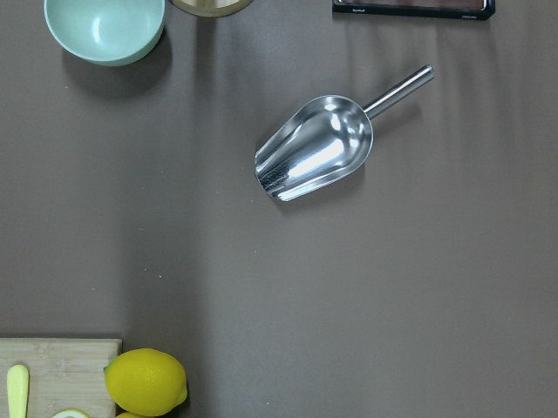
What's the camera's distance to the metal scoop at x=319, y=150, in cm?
Approximately 48.2 cm.
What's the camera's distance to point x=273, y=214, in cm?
Around 49.6 cm.
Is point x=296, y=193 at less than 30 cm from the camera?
no
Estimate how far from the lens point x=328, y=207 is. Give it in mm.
Depth: 499 mm.
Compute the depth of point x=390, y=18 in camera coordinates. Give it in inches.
It's roughly 20.7 in from the lens.
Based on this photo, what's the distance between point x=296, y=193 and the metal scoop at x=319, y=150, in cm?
Estimated: 5.9 cm.
